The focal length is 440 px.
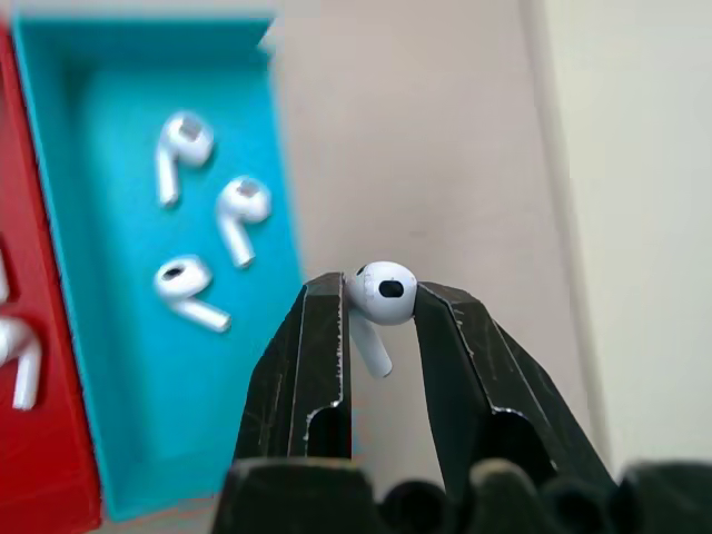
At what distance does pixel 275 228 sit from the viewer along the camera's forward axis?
0.172 m

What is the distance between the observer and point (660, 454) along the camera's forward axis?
0.240m

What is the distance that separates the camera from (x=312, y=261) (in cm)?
17.9

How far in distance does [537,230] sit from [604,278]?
48 millimetres

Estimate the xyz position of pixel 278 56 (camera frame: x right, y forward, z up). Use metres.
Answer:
(-0.028, 0.174, 0.083)

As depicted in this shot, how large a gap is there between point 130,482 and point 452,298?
0.414ft

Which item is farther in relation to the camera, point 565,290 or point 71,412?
point 565,290

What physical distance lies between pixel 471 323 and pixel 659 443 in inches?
9.35

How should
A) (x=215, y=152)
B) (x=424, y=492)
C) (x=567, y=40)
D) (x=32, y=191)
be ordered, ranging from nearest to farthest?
(x=424, y=492), (x=32, y=191), (x=215, y=152), (x=567, y=40)

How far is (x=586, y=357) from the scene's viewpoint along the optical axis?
0.736 ft

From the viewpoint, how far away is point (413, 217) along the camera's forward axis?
19.3 centimetres

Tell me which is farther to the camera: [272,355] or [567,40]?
[567,40]

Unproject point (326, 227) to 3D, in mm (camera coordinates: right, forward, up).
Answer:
(-10, 181, 16)

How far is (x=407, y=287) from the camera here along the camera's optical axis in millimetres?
98

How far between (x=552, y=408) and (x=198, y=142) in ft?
0.457

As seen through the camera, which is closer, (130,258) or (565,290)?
(130,258)

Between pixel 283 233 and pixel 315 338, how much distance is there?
107mm

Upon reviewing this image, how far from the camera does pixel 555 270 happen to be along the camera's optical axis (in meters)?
0.218

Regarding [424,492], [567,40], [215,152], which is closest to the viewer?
[424,492]

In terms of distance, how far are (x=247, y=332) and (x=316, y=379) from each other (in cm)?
11.1

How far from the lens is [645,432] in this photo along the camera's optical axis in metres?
0.236

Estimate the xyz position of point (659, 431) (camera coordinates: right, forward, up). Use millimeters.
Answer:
(169, 238, -90)

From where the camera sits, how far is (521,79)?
21.0cm
